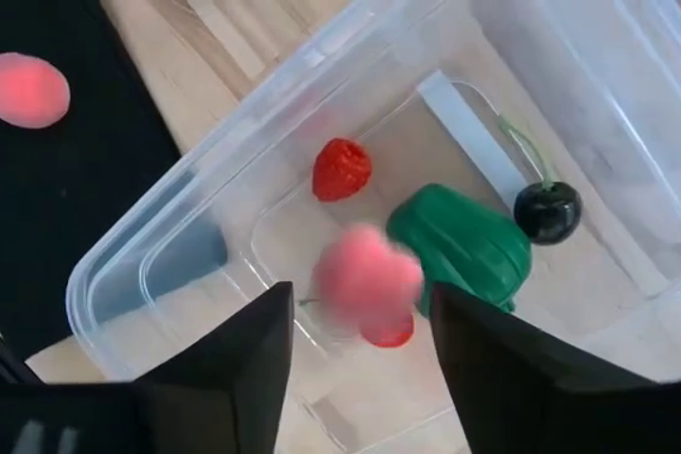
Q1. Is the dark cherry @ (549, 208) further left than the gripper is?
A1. Nope.

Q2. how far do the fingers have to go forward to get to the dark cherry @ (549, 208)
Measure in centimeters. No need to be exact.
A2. ~5 cm.

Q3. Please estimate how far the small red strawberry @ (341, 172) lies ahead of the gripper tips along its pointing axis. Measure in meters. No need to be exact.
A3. ~0.07 m.

